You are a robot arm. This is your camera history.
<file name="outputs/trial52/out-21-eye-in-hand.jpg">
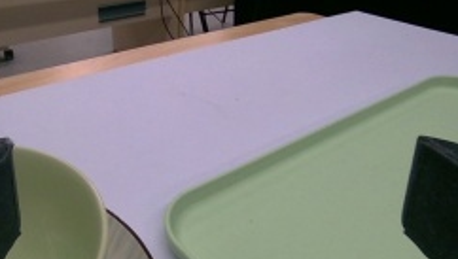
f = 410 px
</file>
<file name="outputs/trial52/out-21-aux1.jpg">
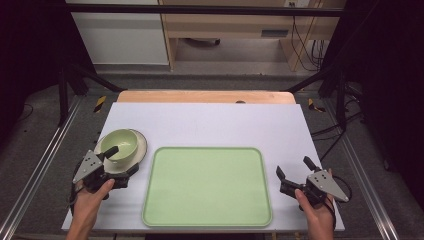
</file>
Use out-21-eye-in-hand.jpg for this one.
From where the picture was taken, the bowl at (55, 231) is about 17 centimetres away.
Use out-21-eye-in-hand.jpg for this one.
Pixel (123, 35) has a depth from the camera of 188 centimetres.
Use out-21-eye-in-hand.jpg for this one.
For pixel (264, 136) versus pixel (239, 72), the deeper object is pixel (239, 72).
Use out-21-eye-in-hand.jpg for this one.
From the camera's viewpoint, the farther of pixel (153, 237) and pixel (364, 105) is pixel (364, 105).
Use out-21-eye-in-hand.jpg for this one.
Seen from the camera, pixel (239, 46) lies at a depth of 54 centimetres.
